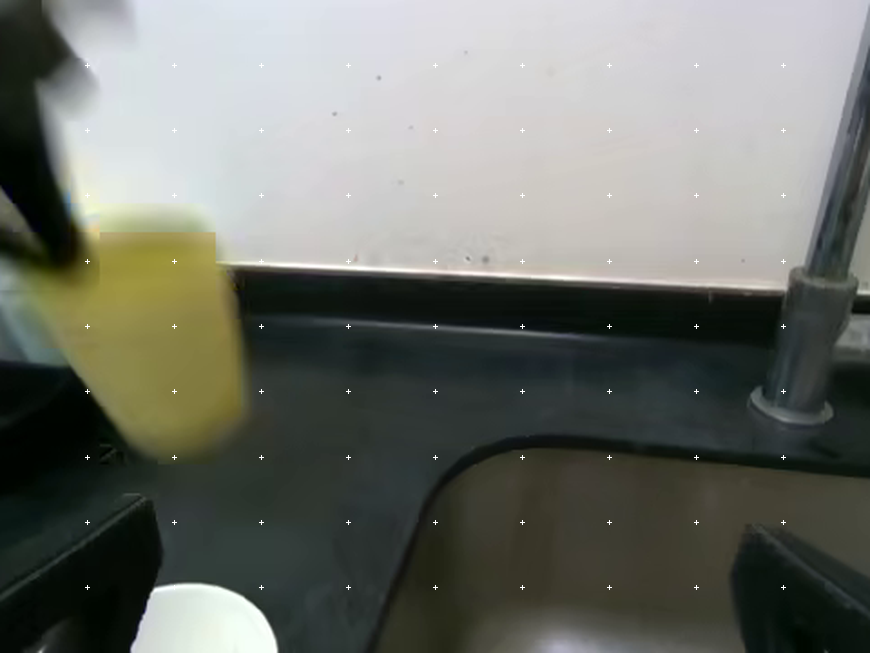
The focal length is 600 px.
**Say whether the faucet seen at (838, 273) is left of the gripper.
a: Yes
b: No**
b

